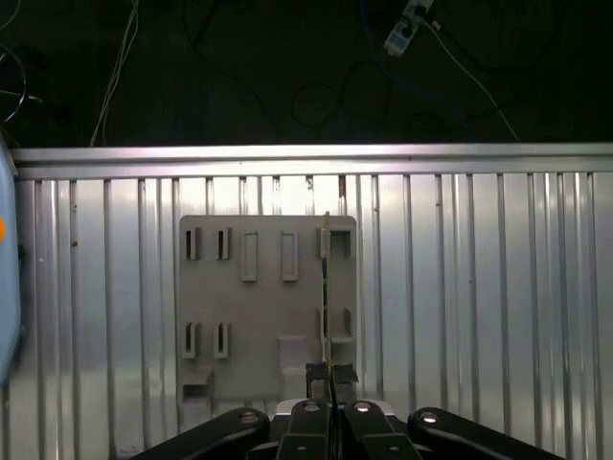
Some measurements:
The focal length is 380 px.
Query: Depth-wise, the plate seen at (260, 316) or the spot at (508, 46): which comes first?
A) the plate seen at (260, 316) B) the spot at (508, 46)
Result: A
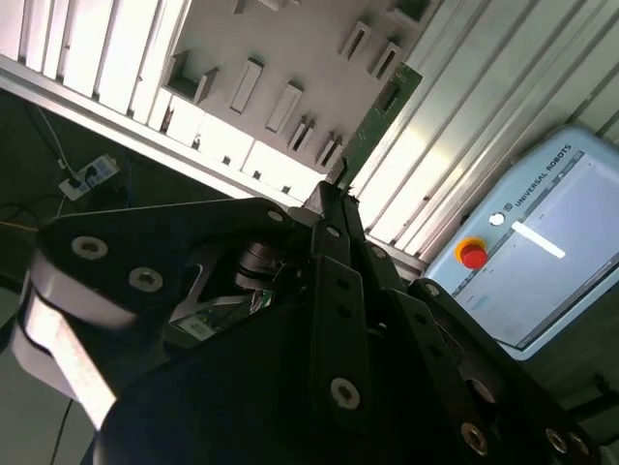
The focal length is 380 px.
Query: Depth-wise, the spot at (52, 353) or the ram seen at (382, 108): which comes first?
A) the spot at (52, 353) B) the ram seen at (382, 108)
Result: A
